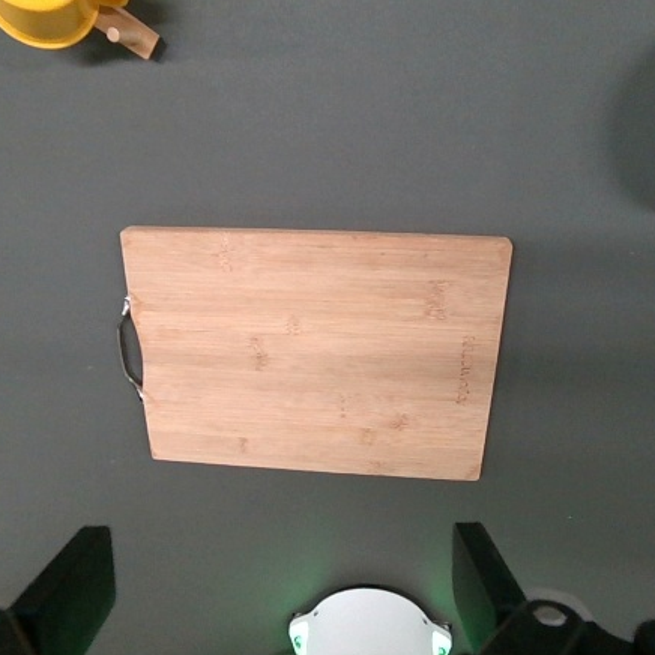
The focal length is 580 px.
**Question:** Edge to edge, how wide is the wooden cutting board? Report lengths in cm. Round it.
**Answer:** 32 centimetres

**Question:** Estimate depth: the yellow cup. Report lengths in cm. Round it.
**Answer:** 36 centimetres

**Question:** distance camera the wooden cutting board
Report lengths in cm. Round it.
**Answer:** 53 centimetres

